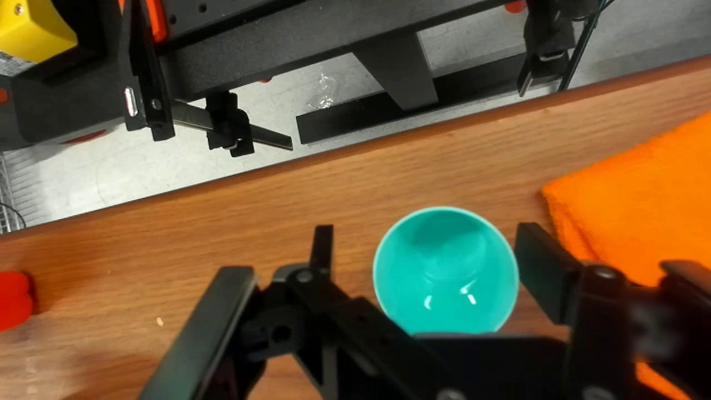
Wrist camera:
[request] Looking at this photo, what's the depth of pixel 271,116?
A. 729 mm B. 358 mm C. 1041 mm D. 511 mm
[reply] C
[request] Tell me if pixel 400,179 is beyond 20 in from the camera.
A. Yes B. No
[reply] B
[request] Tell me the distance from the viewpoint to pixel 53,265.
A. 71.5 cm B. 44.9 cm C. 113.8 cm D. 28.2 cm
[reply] D
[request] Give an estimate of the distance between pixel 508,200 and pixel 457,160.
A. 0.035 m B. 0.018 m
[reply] A
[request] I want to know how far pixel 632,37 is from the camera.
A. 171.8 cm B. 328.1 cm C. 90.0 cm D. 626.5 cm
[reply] C
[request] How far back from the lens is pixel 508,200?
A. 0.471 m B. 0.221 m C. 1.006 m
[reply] B
